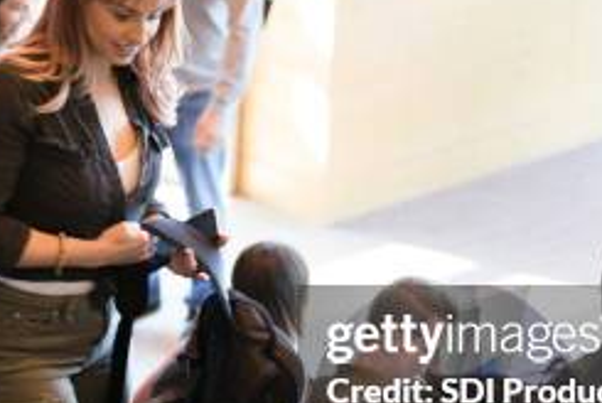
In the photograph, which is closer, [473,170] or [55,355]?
[55,355]

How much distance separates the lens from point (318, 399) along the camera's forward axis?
3.14m

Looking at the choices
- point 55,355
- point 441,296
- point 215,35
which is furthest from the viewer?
point 215,35

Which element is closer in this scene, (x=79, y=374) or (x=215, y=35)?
(x=79, y=374)

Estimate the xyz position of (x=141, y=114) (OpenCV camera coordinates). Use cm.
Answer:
(-25, -14, 361)

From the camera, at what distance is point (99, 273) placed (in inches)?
141

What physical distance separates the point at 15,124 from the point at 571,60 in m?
5.10

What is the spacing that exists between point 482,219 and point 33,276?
4465 mm

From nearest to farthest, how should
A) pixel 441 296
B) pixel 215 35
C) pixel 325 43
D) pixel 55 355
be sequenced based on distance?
pixel 441 296 < pixel 55 355 < pixel 215 35 < pixel 325 43

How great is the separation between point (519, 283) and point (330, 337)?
4017mm

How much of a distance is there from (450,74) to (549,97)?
1.82ft

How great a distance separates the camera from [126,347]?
3.65 meters

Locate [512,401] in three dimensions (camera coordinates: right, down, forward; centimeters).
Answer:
(27, 25, 292)

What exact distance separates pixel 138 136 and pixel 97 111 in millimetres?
111

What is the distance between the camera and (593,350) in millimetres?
2978

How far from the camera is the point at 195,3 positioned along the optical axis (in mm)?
6265

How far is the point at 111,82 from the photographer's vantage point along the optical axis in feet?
11.7

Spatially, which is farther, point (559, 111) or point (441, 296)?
point (559, 111)

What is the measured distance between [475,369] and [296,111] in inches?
187

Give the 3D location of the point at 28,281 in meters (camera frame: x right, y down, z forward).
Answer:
(-0.42, 0.12, 3.56)

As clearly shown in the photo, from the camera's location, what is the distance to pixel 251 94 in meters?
7.77

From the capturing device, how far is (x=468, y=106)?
8056mm

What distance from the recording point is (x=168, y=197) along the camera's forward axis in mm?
8072
